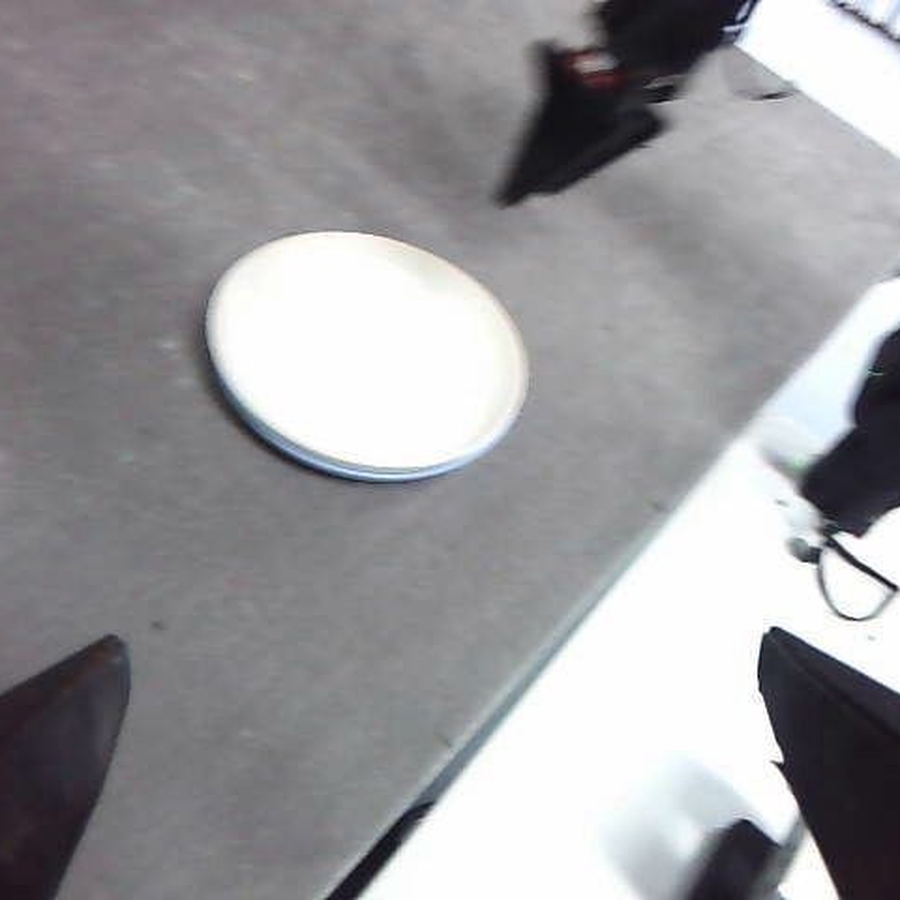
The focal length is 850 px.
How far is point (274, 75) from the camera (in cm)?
73.8
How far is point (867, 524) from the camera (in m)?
0.573
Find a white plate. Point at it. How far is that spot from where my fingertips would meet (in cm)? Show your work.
Where the fingertips would meet: pixel (454, 655), depth ≈ 12.3 cm
White plate: pixel (366, 351), depth ≈ 56.9 cm
Ahead = object depth − fingertip depth = 56.9 − 12.3 = 44.6 cm
Right of the fingertips ≈ -5.5 cm
Down from the fingertips ≈ -9.6 cm
Total distance = √(ahead² + right² + down²) = √(44.6² + (-5.5)² + (-9.6)²) = 46.0 cm
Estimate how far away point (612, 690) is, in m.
0.484
